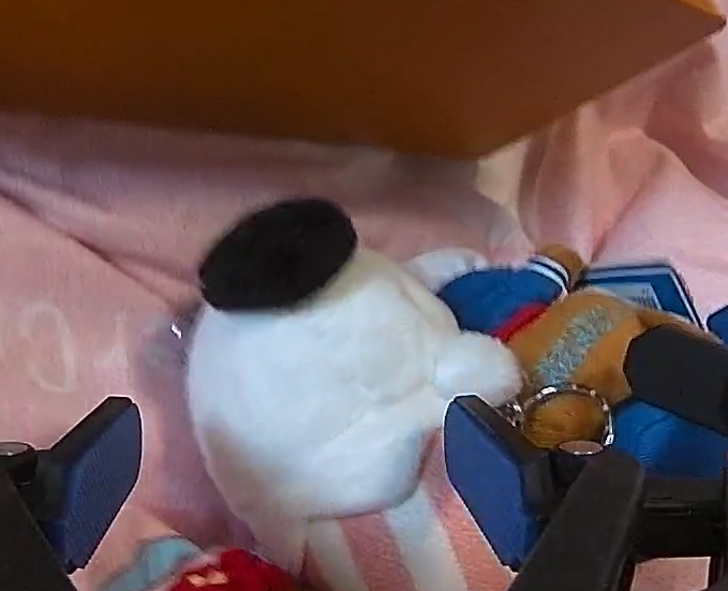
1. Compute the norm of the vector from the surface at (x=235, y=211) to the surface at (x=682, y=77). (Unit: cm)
Roughly 20.4 cm in a straight line.
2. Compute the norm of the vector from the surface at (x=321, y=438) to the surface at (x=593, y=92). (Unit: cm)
Roughly 14.8 cm in a straight line.
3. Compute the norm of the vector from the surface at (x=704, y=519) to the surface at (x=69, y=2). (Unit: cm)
Roughly 15.0 cm in a straight line.
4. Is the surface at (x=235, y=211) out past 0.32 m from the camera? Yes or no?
No
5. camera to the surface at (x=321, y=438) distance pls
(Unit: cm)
The surface at (x=321, y=438) sits about 16.4 cm away.
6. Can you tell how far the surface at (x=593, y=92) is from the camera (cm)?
I'd say 24.4 cm.
